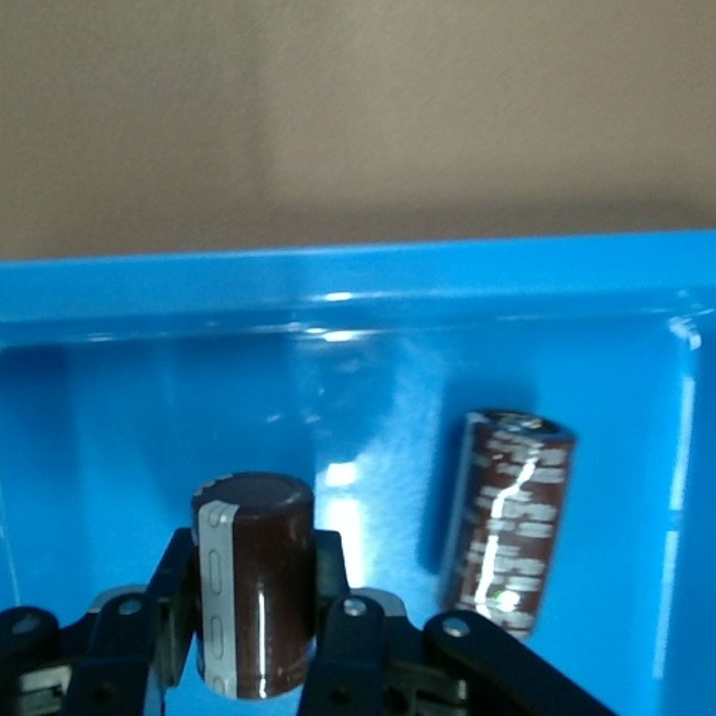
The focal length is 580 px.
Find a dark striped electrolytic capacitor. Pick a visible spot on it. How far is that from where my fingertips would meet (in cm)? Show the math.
Where the fingertips would meet: pixel (256, 583), depth ≈ 16.4 cm
Dark striped electrolytic capacitor: pixel (252, 518), depth ≈ 12.8 cm
Forward = object depth - fingertip depth = 12.8 - 16.4 = -3.6 cm
Right of the fingertips ≈ 0.1 cm
Down from the fingertips ≈ -2.8 cm
Straight-line distance = sqrt(forward^2 + right^2 + down^2) = sqrt((-3.6)^2 + 0.1^2 + (-2.8)^2) = 4.6 cm
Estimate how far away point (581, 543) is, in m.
0.189
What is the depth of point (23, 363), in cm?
16.4
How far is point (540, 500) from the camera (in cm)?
15.1
